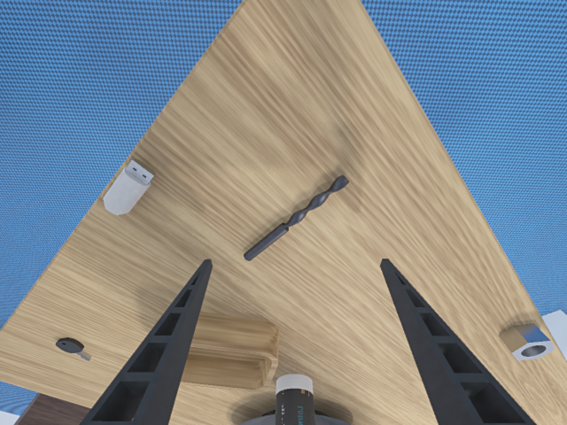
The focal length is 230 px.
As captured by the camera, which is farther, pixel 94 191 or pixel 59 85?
pixel 94 191

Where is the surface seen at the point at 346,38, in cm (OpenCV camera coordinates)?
(3.0, -8.2, 11.0)

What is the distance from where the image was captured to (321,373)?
0.933ft

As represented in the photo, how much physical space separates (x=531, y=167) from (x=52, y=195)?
228.5 centimetres

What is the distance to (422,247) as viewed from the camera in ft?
0.581

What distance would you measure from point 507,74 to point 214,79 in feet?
4.041

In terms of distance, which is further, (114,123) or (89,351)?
(114,123)

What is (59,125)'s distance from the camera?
3.249 feet

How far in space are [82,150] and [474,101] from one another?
166.0 cm

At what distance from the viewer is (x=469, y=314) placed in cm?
22.0

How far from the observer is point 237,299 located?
8.37 inches

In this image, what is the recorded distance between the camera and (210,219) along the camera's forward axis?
0.544 feet

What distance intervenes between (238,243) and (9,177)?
1.604m

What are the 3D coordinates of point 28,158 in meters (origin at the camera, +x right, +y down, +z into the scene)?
(-1.166, -0.245, 1.072)

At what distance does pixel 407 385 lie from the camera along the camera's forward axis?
11.77 inches

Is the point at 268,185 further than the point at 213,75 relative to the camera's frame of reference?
Yes

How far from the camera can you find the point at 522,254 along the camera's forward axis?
133.9 centimetres
